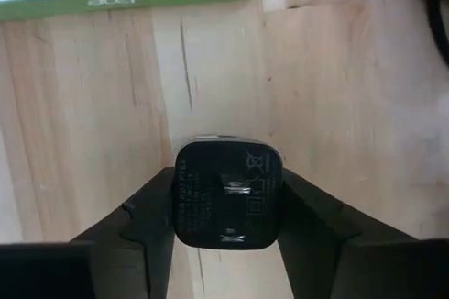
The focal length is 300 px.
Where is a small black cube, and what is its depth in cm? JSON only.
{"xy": [228, 193], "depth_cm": 8.7}
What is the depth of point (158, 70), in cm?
12.7
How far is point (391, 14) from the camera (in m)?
0.122
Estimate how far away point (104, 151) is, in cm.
12.9
